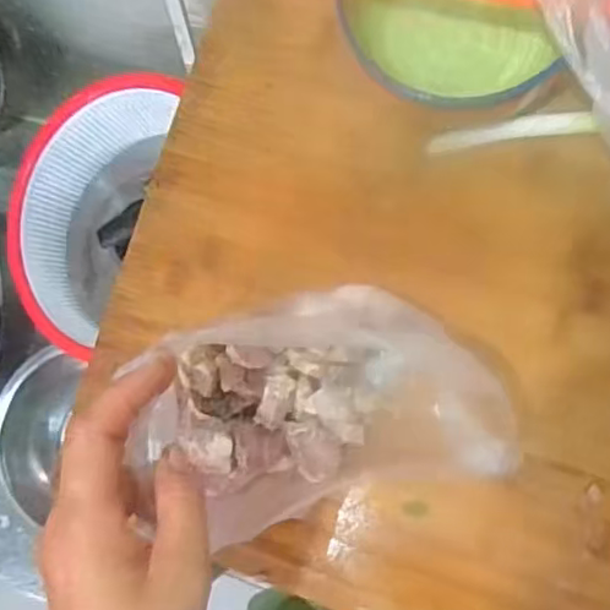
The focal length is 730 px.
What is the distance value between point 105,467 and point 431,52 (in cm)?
33.1

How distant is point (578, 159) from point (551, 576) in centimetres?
24.3

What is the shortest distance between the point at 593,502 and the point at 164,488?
0.256m

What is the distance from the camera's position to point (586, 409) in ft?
1.356

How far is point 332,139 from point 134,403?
0.841ft

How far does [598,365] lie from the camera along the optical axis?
0.416 metres

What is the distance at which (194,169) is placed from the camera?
1.586ft

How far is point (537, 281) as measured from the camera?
17.26 inches

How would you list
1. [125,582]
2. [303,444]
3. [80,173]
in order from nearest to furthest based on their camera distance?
1. [125,582]
2. [303,444]
3. [80,173]

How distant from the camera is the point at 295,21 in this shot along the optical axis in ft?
1.613

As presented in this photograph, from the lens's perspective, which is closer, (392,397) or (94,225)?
(392,397)

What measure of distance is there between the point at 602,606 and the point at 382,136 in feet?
1.018

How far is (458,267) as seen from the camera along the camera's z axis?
1.496 feet

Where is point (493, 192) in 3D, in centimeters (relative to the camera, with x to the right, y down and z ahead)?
(11.3, -6.5, 45.9)

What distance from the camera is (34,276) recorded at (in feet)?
2.390

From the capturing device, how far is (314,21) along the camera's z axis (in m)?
0.491

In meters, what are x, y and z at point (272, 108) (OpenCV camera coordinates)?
(-0.021, -0.121, 0.486)

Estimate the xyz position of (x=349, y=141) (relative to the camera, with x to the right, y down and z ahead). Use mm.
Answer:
(27, -100, 480)

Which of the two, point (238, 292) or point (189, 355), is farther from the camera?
point (238, 292)

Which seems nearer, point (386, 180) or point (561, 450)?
point (561, 450)

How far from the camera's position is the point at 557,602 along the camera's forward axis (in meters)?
0.401

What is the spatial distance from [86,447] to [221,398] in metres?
0.169

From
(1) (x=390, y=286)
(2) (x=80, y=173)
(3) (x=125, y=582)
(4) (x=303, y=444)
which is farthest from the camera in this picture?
(2) (x=80, y=173)
